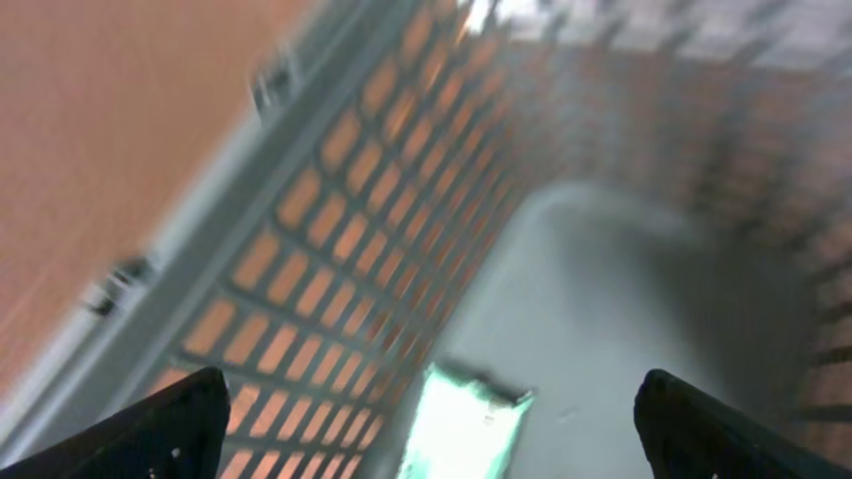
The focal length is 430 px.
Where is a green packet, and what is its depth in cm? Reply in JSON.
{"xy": [469, 417], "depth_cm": 33.3}
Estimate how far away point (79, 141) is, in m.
0.284
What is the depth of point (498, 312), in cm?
35.8
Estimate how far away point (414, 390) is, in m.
0.347
